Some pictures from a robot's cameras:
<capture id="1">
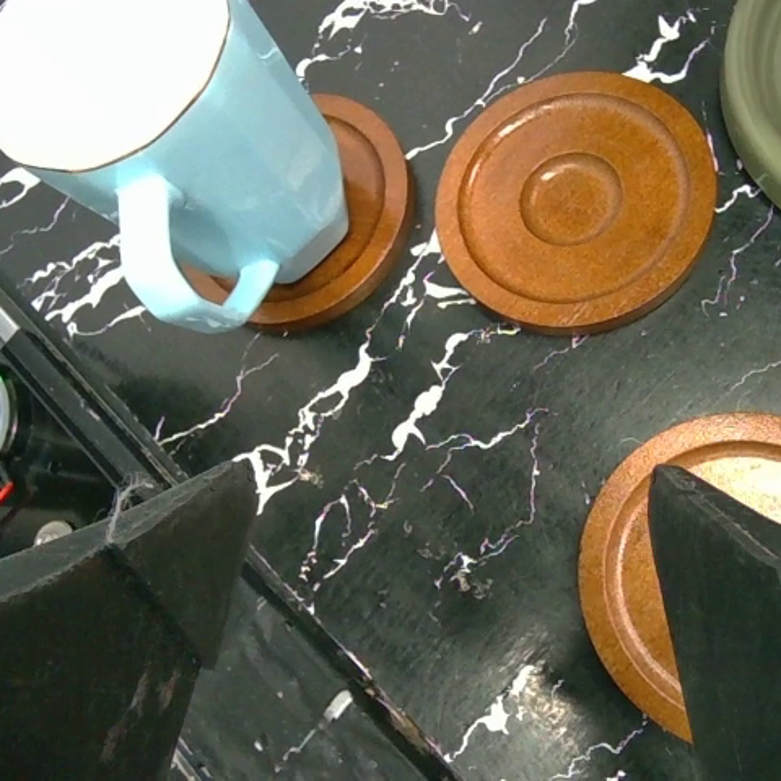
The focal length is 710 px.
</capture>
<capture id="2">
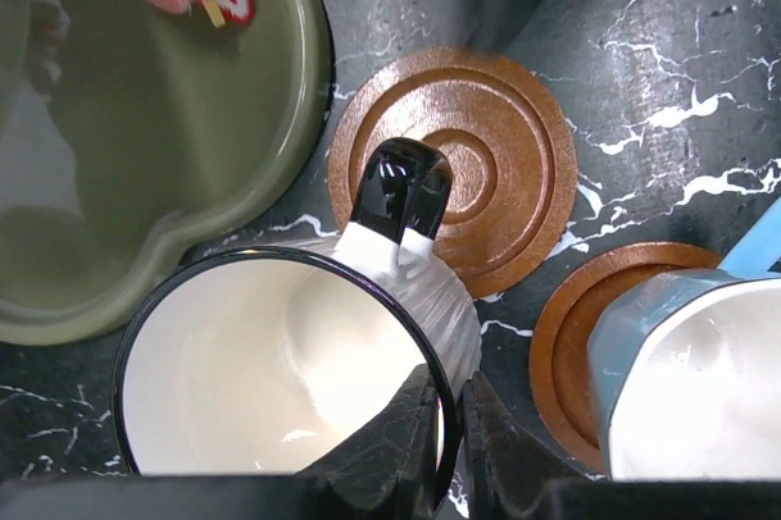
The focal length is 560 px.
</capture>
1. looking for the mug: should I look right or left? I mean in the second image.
Right
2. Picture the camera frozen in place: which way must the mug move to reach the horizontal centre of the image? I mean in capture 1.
Right
